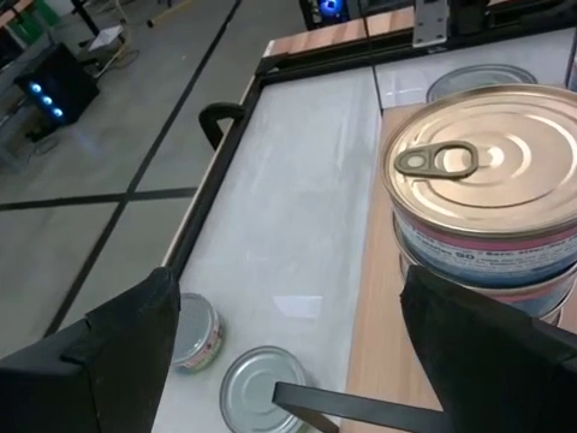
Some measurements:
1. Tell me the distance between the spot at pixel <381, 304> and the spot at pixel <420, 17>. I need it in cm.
Looks like 57.0 cm.
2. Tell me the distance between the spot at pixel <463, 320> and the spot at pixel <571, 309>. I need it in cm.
Looks like 31.5 cm.
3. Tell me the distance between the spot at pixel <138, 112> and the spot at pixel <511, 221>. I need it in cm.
Looks like 335.4 cm.
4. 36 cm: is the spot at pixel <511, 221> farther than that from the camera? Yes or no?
No.
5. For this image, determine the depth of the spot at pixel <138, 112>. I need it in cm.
I'd say 311.0 cm.
